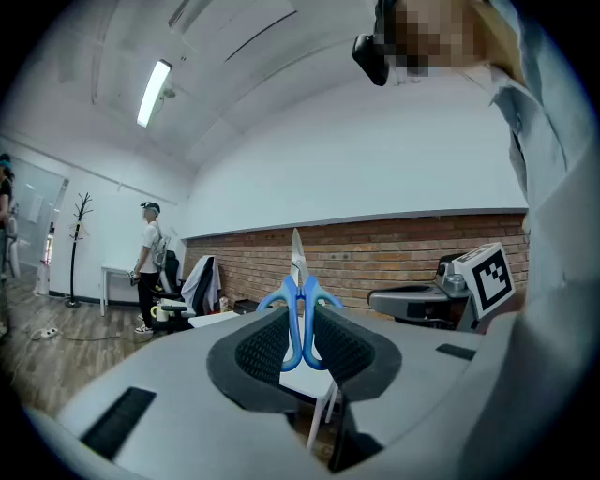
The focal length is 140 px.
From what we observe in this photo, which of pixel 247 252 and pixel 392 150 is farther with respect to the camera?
pixel 247 252

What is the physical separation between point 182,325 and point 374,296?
1.719m

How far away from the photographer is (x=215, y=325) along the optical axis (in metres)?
0.069

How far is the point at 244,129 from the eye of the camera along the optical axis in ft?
6.599

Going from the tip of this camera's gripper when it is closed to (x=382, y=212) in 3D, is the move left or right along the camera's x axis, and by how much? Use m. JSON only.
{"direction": "right", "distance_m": 0.478}

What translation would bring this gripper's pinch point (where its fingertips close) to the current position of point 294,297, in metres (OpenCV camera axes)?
(-0.012, -0.003, 0.004)

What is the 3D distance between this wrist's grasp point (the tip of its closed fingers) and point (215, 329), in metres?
0.072

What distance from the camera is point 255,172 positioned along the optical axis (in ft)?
4.923

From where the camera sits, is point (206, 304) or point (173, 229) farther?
point (173, 229)

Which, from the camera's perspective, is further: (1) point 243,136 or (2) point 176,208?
(2) point 176,208

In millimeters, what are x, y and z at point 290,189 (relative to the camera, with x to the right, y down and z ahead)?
(-80, -404, 1156)

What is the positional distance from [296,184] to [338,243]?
0.590 m

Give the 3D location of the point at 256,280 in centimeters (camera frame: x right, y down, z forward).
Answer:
(-42.5, 42.6, 133.0)

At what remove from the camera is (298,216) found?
1050 millimetres

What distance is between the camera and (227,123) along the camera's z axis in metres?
1.858

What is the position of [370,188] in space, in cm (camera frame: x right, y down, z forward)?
(44.7, -30.8, 81.2)

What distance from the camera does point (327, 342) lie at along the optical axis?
8.6 cm

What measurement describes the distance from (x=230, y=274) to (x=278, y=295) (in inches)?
67.71

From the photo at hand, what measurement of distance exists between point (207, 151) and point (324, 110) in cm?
263.9

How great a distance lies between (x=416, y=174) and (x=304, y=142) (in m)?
1.011

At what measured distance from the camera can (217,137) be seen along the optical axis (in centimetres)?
213.6

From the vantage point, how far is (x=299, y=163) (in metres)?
1.172

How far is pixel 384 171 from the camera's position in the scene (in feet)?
2.568

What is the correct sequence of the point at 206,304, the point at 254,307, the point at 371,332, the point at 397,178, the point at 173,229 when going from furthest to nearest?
the point at 173,229
the point at 206,304
the point at 254,307
the point at 397,178
the point at 371,332

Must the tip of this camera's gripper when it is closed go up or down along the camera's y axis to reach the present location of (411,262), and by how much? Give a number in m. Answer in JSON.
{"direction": "down", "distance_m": 0.103}

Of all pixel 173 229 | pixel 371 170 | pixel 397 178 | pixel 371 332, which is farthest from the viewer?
pixel 173 229

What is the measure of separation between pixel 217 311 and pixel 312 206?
1579 millimetres
